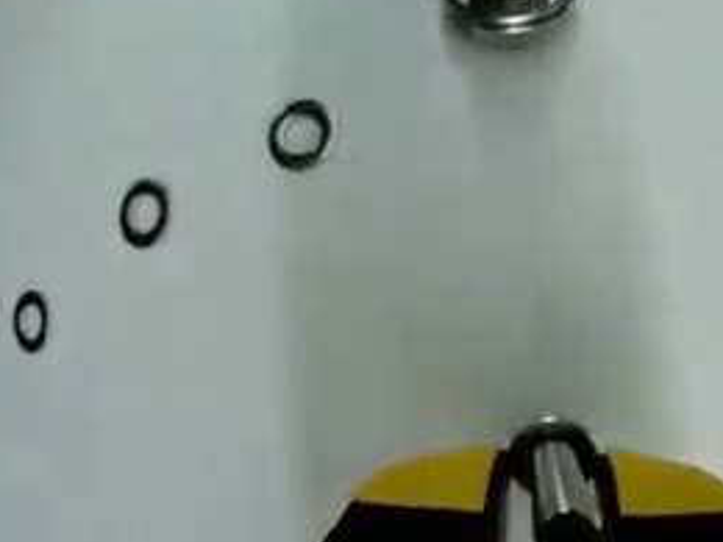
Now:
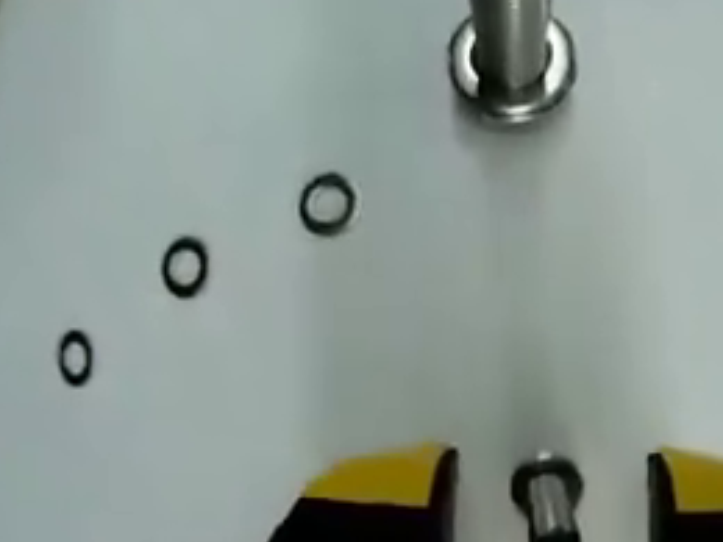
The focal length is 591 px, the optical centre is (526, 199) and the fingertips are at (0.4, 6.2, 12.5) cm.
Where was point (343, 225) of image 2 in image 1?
[318, 157]
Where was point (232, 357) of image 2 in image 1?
[193, 311]
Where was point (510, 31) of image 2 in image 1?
out of view
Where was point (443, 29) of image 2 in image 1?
out of view
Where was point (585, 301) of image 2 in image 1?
[593, 237]
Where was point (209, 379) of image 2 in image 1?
[170, 337]
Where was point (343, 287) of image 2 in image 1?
[317, 228]
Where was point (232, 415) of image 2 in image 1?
[194, 377]
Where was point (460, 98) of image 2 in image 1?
[450, 9]
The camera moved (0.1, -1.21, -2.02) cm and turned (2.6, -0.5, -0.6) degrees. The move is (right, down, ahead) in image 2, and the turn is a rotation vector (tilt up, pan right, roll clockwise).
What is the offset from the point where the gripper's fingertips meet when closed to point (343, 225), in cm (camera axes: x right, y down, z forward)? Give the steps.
Same point in image 1: (318, 157)
Lens distortion: small
Without the rotation = (318, 157) rotated by (-2.6, 0.5, 0.6) degrees = (325, 182)
Shift in y = 182 - 225 = -43 px
Pixels from centre = 182 - 199 = -17 px
Depth = (focal length * move down - pixels from centre * move ahead) / shift = (591 * (-1.21) - (-17) * (-2.02)) / (-43) = (-715.11 - 34.34) / (-43) = -749.45 / (-43) = 17.4 cm
Right of the camera ~ -5.6 cm
Down from the camera ~ 0.8 cm
Offset = (right, down, depth) - fingertips = (-5.6, 0.8, 17.4) - (0.4, 6.2, 12.5) = (-6.0, -5.4, 4.9) cm
Would closing now pinch that exact spot? no
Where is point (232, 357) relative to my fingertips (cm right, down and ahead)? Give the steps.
Same point in image 1: (193, 311)
Lens distortion: too large to triangulate
Estimated depth ~ 15.3 cm
Right of the camera ~ -8.6 cm
Down from the camera ~ 4.6 cm
Offset = (right, down, depth) - fingertips = (-8.6, 4.6, 15.3) - (0.4, 6.2, 12.5) = (-9.0, -1.6, 2.8) cm
Would closing now pinch that exact spot? no
